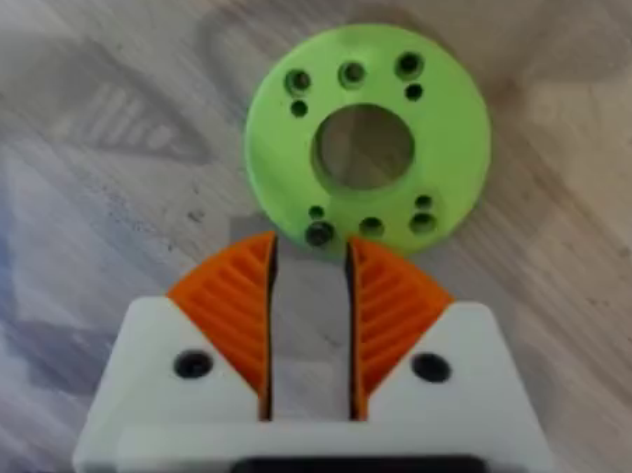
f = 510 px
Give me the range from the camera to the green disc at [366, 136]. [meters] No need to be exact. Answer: Somewhere near 0.20 m.
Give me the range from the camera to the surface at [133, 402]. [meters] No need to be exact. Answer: Somewhere near 0.12 m.
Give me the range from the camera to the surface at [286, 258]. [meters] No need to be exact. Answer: Somewhere near 0.23 m.
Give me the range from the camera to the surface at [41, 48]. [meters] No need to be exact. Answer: Somewhere near 0.21 m.
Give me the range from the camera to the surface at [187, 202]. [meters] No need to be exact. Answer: Somewhere near 0.23 m.
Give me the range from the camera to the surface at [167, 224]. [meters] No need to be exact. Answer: Somewhere near 0.23 m.
